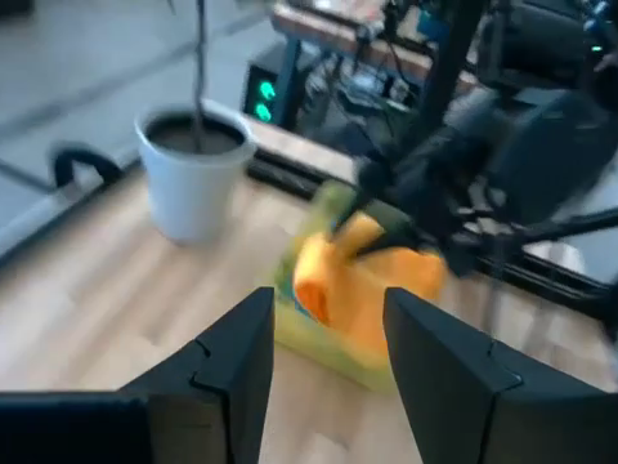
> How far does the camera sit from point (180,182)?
18.3 inches
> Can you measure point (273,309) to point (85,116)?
103.6 inches
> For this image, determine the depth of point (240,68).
127.9 inches
